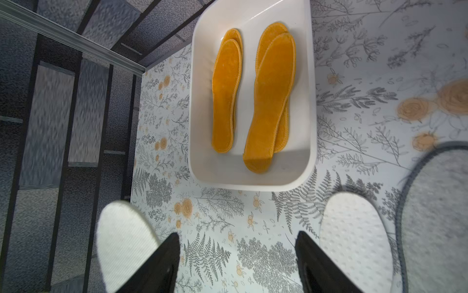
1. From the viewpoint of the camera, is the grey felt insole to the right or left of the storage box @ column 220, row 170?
right
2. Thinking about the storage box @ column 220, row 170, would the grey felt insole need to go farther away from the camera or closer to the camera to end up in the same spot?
farther
